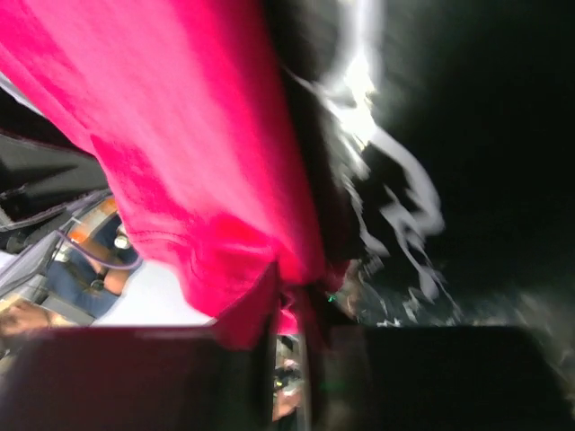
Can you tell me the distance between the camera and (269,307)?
9.4 centimetres

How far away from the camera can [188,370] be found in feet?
0.11

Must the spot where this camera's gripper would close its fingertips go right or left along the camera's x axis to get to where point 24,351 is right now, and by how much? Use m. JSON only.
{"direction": "left", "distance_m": 0.023}

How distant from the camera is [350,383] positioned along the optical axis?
0.139ft

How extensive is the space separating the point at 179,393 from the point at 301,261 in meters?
0.09

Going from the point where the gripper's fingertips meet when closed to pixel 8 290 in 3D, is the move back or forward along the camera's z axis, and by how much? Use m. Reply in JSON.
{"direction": "forward", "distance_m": 0.563}

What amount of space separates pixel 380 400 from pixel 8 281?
0.88 metres

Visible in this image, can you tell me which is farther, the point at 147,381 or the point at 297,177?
the point at 297,177

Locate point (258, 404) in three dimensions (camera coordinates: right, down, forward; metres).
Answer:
(-0.006, 0.035, 0.065)

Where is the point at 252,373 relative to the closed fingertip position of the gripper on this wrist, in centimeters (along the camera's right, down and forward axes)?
(-0.4, 0.4, -9.5)

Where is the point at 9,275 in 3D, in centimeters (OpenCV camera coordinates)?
(-55.4, 11.0, 68.3)

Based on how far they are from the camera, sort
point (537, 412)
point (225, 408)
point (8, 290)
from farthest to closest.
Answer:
point (8, 290)
point (225, 408)
point (537, 412)

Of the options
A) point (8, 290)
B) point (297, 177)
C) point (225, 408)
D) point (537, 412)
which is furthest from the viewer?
point (8, 290)

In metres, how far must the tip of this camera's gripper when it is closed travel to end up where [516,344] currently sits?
0.12

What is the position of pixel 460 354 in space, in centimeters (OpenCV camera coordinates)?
(1.6, 1.2, 3.2)

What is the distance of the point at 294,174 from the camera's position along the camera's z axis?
10.0 centimetres

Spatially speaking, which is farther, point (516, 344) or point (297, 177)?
point (297, 177)

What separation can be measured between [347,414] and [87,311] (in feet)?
3.39

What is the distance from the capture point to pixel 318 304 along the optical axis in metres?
0.09

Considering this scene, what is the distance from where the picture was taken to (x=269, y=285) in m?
0.11

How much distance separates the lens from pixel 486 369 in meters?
0.03

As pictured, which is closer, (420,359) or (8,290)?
(420,359)

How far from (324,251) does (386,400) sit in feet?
0.31

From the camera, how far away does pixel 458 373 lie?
3.1 centimetres

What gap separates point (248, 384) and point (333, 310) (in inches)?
1.59

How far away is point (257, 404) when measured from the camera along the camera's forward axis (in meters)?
0.06
